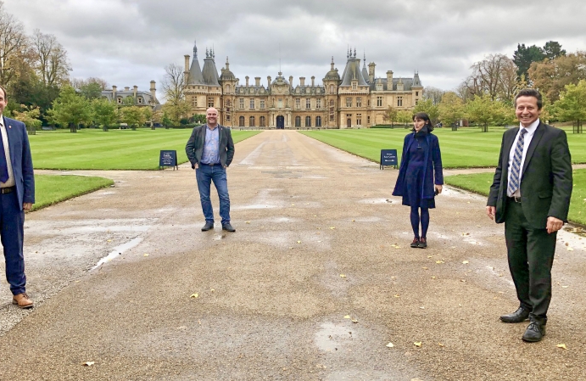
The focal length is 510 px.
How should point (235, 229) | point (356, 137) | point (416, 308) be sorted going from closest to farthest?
point (416, 308) < point (235, 229) < point (356, 137)

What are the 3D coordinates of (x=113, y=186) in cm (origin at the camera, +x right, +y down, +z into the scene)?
(-561, -13, 1566)

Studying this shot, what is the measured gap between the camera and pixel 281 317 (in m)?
4.98

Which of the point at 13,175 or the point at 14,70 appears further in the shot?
the point at 14,70

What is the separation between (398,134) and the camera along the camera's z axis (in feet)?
207

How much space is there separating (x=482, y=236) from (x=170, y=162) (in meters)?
14.8

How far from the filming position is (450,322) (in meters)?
4.90

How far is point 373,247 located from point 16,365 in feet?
17.4

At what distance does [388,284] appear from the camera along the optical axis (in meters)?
6.05

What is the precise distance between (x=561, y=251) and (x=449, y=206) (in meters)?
4.28

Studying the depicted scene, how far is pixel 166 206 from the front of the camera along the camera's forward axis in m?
11.9

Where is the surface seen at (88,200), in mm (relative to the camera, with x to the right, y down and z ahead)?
(-5201, 260, 12744)

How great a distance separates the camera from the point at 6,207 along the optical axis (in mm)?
5118

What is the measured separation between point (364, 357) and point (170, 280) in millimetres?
2915

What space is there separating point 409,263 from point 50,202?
29.2ft

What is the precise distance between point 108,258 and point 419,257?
4.44m

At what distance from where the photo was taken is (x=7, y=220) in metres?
5.13

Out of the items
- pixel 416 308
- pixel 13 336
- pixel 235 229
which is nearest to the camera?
pixel 13 336

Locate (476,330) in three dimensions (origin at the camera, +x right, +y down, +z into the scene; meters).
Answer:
(1.66, 1.27, 4.71)

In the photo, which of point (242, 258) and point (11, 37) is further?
point (11, 37)

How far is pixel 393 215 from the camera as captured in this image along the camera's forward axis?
35.3 feet

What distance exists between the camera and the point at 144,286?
592 centimetres

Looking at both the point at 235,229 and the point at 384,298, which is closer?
the point at 384,298
